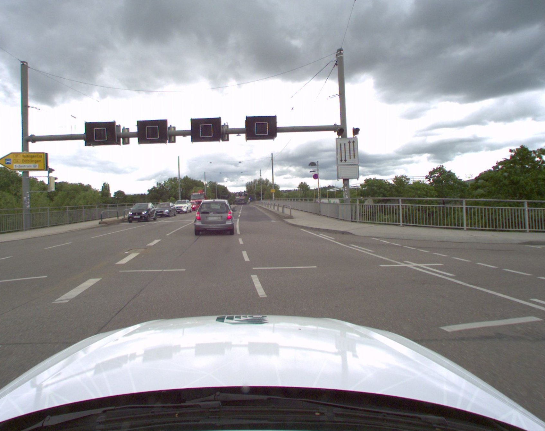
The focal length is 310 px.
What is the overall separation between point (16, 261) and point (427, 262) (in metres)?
11.0

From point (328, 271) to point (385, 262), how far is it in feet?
6.29

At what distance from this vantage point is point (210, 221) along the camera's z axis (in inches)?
502

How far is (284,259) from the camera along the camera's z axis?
8420 millimetres

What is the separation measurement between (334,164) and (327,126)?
7.51 ft

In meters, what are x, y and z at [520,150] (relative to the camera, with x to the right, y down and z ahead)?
(13.57, -3.62, 18.85)

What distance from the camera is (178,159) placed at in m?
63.0

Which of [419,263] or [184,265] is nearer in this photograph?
[184,265]

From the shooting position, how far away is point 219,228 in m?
12.6

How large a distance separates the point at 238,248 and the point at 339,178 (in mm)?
10540

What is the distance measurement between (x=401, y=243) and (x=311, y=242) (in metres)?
3.08

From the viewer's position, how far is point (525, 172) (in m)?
20.6

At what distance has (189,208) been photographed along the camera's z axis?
132ft

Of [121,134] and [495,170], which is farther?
[495,170]

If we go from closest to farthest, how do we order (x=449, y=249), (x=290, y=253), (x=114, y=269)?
(x=114, y=269)
(x=290, y=253)
(x=449, y=249)

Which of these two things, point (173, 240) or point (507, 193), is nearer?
point (173, 240)

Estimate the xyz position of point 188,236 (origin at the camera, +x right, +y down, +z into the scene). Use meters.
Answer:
(-3.74, 0.87, 13.32)

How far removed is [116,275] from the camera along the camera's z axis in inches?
255

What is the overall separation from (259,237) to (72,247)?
7116 mm

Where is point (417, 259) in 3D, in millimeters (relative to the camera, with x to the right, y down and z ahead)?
(3633, 1090, 8557)

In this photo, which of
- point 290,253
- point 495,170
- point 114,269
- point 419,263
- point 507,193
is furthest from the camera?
point 495,170

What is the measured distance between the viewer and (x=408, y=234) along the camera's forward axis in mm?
12873

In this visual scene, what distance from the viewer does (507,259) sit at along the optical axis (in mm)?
8574
